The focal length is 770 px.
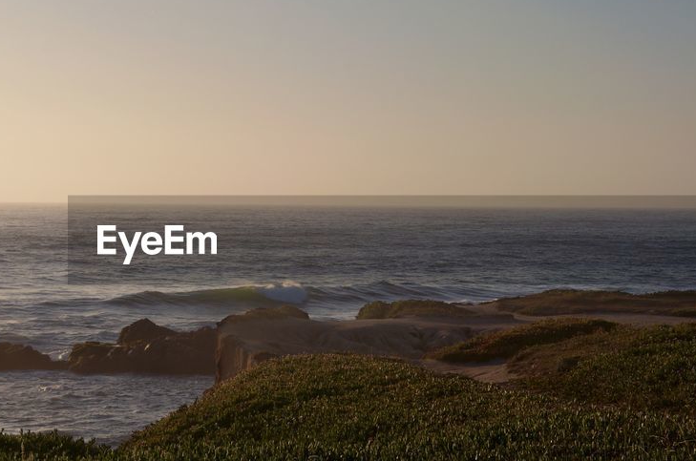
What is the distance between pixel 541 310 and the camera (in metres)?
55.2

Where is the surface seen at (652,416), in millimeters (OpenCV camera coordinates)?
(4847, 3012, 13045)

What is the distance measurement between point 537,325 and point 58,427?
64.9ft

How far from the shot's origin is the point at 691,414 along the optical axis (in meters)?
17.0

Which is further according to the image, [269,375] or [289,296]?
[289,296]

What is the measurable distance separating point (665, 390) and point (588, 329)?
44.2ft

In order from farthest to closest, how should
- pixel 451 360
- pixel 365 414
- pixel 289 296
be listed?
pixel 289 296, pixel 451 360, pixel 365 414

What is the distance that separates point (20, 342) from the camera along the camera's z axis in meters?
45.1

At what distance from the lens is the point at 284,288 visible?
71310mm

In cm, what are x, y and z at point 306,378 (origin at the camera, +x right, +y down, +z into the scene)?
(-113, 398, 2055)

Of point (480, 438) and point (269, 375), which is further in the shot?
point (269, 375)

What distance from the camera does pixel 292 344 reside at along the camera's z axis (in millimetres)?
35456

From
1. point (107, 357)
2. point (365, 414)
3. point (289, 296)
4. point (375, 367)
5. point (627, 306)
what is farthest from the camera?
point (289, 296)

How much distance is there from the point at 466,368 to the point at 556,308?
2853 cm

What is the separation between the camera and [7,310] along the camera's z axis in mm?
57044

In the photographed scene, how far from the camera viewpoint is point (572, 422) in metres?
12.6

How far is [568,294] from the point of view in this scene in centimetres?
6134

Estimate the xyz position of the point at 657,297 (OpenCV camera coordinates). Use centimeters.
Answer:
(2233, 494, 5933)

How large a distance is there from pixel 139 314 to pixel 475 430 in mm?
50361

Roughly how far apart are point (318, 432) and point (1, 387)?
24.6 metres

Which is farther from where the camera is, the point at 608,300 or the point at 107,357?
the point at 608,300

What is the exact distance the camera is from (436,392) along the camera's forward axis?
17.4 m

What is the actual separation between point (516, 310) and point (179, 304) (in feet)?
92.3
